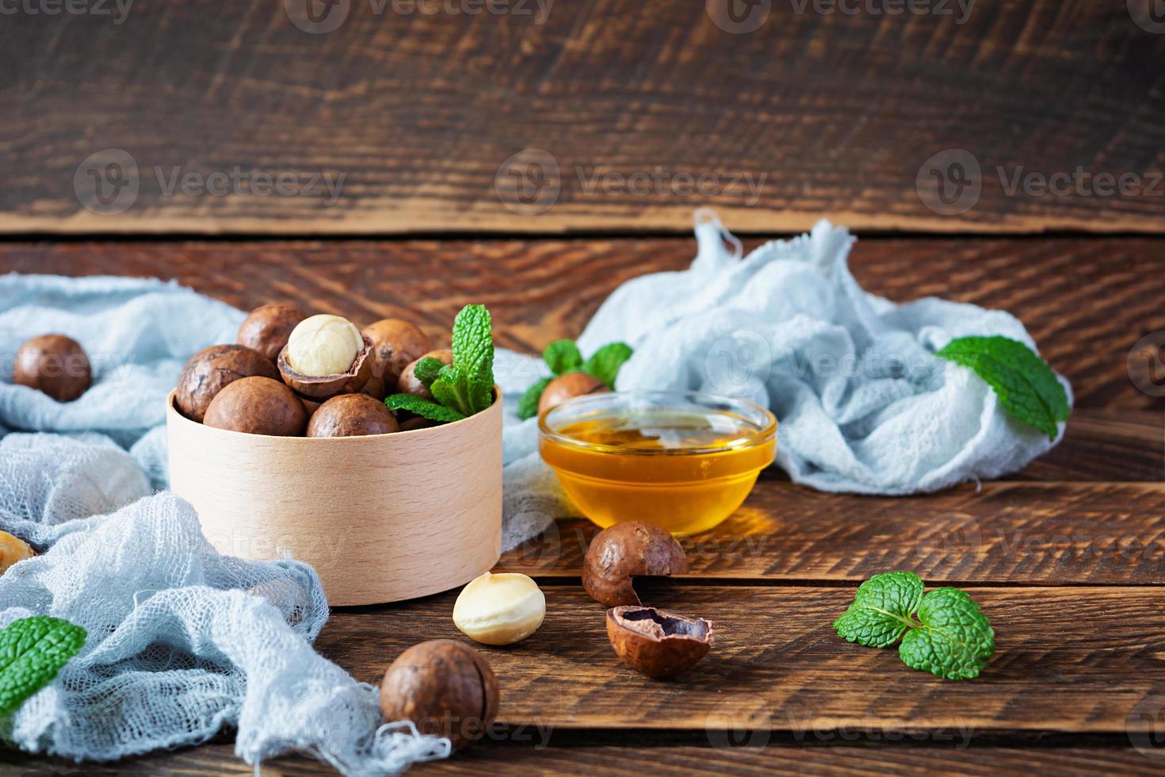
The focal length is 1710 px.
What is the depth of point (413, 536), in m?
0.44
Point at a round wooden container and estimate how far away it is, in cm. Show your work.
Location: (351, 501)
Endpoints: (171, 483), (500, 518)
Span in the image = sqrt((500 - 171)^2 + (518 - 483)^2) = 331 px
Real span ≈ 8.4 cm
Depth = focal length * real span / span in the image = 1710 * 8.4 / 331 = 43.4 cm
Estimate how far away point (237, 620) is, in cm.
39.4
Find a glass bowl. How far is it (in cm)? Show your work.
Location: (657, 454)
Endpoints: (538, 449), (771, 457)
Span in the image = sqrt((771 - 538)^2 + (457 - 449)^2) = 233 px
Real span ≈ 6.7 cm
Depth = focal length * real span / span in the image = 1710 * 6.7 / 233 = 49.2 cm
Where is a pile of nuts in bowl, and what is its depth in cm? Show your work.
Location: (309, 375)
Endpoints: (178, 384), (451, 361)
Span in the image = sqrt((451 - 178)^2 + (384 - 361)^2) = 274 px
Real span ≈ 7.2 cm
Depth = focal length * real span / span in the image = 1710 * 7.2 / 274 = 44.9 cm
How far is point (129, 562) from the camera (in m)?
0.41
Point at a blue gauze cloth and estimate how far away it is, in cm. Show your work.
Location: (798, 369)
Endpoints: (500, 354), (1068, 392)
Span in the image = sqrt((1068 - 500)^2 + (392 - 354)^2) = 569 px
Real span ≈ 18.9 cm
Depth = focal length * real span / span in the image = 1710 * 18.9 / 569 = 56.8 cm
